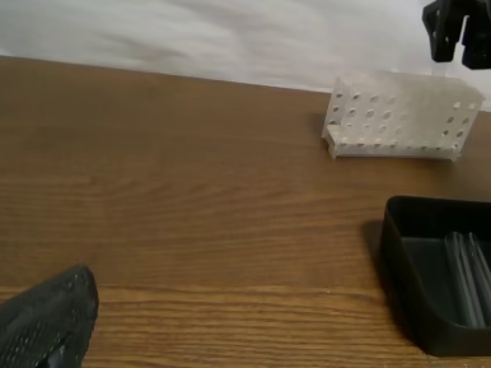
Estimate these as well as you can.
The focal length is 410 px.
Q1. Judging by the image, how wide do you think the white rack at pixel (398, 116) is?
A1. approximately 105 millimeters

Q2. what's the real distance the white rack at pixel (398, 116) to the black tray at pixel (405, 255)
A2. approximately 212 millimeters

Q3. What's the overall length of the white rack at pixel (398, 116)?
A3. approximately 187 millimeters

